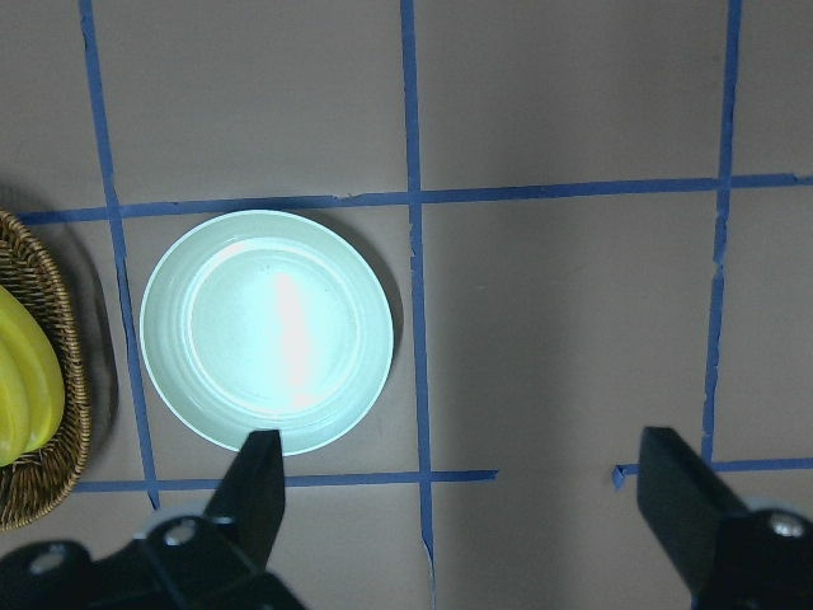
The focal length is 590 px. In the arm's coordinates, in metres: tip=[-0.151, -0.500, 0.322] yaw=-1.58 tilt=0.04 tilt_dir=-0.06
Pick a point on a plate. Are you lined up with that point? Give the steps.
Plate: pixel (267, 320)
Spot straight below the gripper: (439, 282)
Offset right in the picture ≈ -0.139 m
Offset up in the picture ≈ -0.028 m
Picture right, in the arm's axes = (cos(yaw), sin(yaw)) = (cos(-1.58), sin(-1.58)) = (-0.009, -1.000)
Picture up, in the arm's axes = (-sin(yaw), cos(yaw)) = (1.000, -0.009)
Move = offset right × picture right + offset up × picture up = -0.139 × (-0.009, -1.000) + (-0.028) × (1.000, -0.009) = (-0.027, 0.139) m
New position = tip + move = (-0.151, -0.500) + (-0.027, 0.139) = (-0.178, -0.361) m
Length of the move = √((-0.027)² + 0.139²) = 0.142 m
Lined up (within 0.02 m)? 0.142 ≥ 0.02, so no
